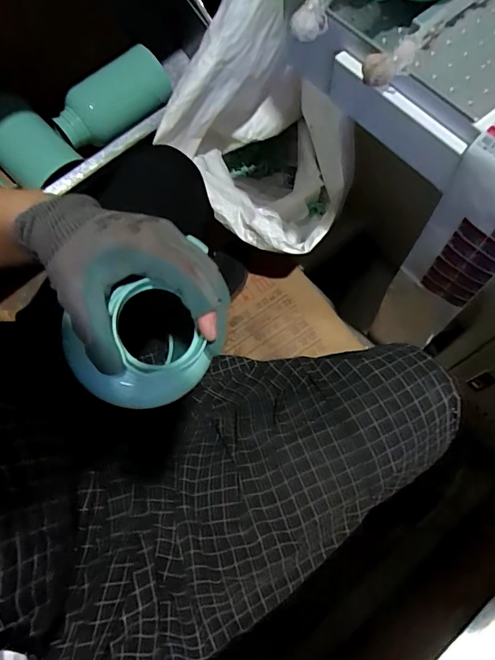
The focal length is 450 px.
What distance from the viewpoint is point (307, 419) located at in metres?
0.452

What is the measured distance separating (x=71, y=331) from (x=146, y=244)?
0.276 feet

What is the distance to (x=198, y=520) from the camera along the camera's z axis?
1.440 feet

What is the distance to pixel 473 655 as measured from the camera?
0.412 m

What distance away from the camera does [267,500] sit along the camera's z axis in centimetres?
43.3

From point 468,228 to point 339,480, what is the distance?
13.10 inches

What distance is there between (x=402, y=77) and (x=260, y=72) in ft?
1.476

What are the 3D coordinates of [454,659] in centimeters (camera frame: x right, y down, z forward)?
(19.0, 30.3, 41.4)

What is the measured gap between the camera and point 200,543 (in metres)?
0.437

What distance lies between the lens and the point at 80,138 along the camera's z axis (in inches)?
37.21

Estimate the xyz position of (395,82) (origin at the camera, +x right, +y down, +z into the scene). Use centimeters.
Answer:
(16.5, -27.5, 50.1)

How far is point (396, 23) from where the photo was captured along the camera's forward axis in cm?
49.9

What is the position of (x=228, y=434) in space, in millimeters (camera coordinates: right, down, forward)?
(-21, 112, 482)

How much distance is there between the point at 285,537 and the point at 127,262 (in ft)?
0.986

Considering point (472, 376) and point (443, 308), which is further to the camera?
point (472, 376)

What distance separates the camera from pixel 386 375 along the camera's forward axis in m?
0.451

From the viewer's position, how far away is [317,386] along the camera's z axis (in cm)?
47.3

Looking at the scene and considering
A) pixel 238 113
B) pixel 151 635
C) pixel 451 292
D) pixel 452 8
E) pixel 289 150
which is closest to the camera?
pixel 151 635

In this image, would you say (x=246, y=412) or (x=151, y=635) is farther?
(x=246, y=412)

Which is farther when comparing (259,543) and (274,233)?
(274,233)

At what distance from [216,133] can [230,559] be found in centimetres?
91.2

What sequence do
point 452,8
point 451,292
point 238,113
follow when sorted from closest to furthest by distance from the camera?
point 452,8 < point 451,292 < point 238,113

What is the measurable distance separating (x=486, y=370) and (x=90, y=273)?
2.139ft
